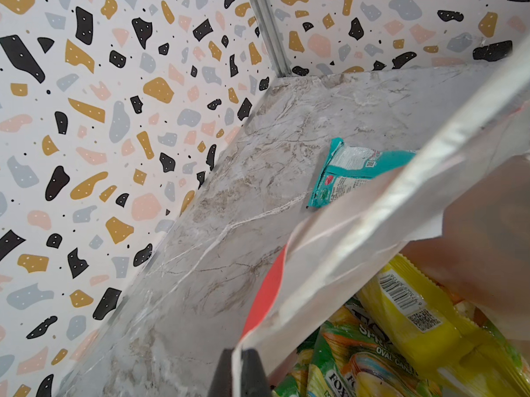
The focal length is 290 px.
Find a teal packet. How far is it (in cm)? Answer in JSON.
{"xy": [352, 164], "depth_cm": 46.2}
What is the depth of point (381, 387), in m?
0.214
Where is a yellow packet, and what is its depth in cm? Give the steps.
Position in the image: (454, 346)
Endpoints: (440, 383), (498, 330)
Size in the image = sqrt((498 - 440)^2 + (383 - 330)^2) = 79 px
Real size: about 5.5 cm
Distance from the camera = focal length * real size / size in the image = 290 * 5.5 / 79 = 20.2 cm
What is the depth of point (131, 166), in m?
0.524
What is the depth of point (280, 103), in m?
0.678
